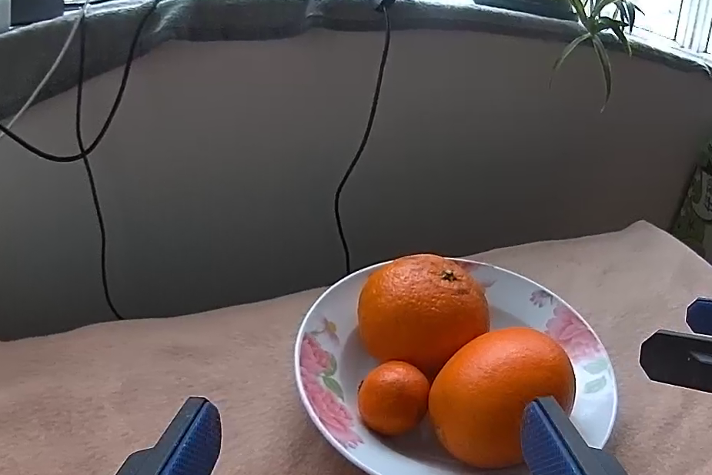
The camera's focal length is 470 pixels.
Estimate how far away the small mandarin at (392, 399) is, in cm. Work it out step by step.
Physical size ≈ 3.7 cm
Edges: (388, 436), (397, 360)
Size in the image = √((397 − 388)² + (436 − 360)²) = 77 px
Distance from the camera = focal length × physical size / size in the image = 470 × 3.7 / 77 = 22.6 cm
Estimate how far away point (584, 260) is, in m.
0.391
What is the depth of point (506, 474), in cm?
19.8
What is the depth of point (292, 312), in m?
0.311
